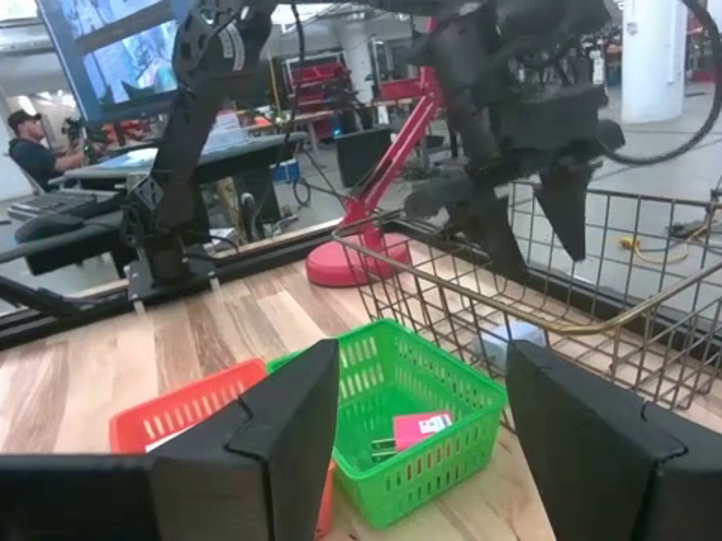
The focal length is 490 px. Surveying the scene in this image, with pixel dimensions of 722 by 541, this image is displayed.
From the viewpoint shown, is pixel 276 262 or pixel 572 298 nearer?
pixel 572 298

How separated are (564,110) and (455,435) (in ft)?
0.72

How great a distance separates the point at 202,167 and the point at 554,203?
91.4 cm

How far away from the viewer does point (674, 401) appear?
1.091ft

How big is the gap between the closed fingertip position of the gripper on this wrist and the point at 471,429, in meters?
0.20

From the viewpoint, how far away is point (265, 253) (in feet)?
2.64

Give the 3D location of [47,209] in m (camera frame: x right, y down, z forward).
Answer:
(-0.663, -0.129, 1.053)

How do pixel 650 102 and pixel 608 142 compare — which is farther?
pixel 650 102

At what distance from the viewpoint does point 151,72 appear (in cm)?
111.0

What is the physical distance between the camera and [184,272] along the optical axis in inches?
28.13

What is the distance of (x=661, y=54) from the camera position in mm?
3931

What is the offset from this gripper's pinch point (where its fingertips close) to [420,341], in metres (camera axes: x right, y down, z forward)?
(0.032, 0.036, 0.268)

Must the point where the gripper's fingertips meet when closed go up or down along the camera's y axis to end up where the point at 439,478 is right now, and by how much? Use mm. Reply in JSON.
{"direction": "down", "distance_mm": 108}

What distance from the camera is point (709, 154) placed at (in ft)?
12.27

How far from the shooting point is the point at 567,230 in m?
0.40

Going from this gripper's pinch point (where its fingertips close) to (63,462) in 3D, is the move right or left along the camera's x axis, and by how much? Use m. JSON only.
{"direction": "left", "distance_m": 0.036}

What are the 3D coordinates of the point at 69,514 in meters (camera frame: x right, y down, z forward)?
(-0.022, 0.019, 0.037)

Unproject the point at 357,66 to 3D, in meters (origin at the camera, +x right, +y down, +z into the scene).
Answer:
(-0.031, -1.837, 4.421)

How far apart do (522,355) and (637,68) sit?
489.7cm

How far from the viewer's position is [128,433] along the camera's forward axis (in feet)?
1.10

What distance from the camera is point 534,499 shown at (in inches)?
11.30

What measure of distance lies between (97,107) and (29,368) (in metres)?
0.90

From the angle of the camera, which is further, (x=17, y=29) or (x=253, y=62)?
(x=17, y=29)

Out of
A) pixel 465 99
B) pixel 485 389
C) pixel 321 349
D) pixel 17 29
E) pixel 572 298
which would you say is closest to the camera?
pixel 321 349

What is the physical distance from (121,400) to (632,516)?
502 mm

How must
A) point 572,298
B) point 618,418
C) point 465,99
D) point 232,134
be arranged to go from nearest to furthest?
point 618,418
point 465,99
point 572,298
point 232,134
